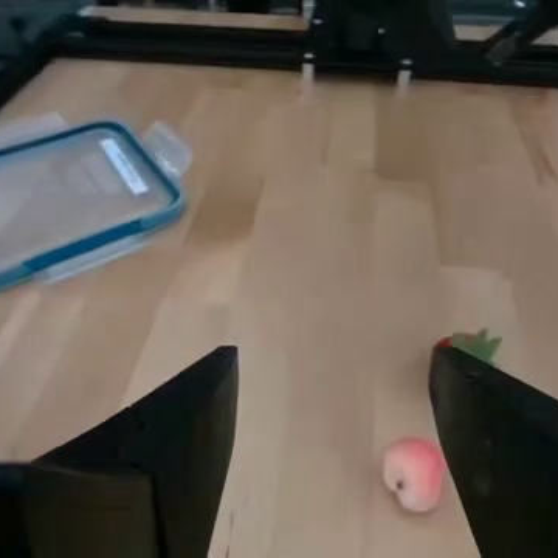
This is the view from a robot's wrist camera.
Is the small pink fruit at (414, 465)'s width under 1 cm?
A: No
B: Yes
A
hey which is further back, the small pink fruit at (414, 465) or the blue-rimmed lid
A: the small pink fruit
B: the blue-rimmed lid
B
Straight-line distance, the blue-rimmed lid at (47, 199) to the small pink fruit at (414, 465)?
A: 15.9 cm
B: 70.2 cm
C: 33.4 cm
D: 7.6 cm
C
